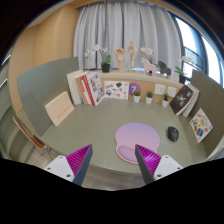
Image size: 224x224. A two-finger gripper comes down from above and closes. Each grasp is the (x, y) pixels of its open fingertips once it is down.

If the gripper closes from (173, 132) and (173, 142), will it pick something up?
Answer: No

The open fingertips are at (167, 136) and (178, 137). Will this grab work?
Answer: Yes

